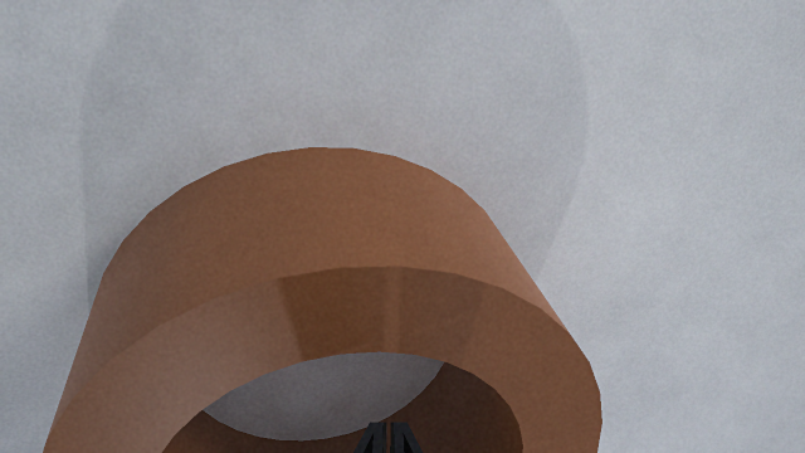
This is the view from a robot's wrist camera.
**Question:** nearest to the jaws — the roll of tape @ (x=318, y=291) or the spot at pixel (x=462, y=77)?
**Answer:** the roll of tape @ (x=318, y=291)

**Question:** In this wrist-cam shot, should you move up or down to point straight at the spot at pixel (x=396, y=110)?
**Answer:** up

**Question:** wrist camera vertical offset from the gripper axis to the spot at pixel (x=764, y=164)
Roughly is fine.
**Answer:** up by 6 cm

